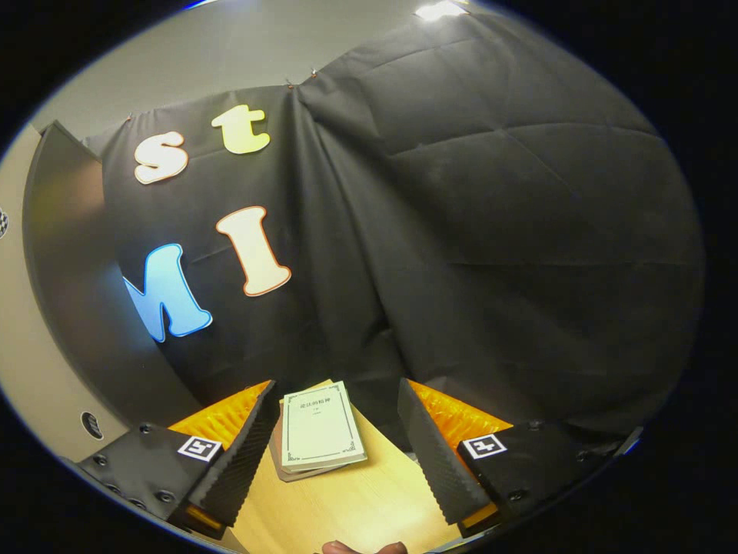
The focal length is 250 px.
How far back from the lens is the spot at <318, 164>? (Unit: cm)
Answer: 72.7 centimetres
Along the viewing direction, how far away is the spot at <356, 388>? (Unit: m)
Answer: 0.853 metres
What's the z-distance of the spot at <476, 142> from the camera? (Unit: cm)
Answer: 44.7 centimetres
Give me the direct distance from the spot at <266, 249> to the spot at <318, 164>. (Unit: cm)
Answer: 36.7 centimetres
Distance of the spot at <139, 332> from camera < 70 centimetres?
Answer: Yep
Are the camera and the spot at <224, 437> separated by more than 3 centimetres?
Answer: Yep
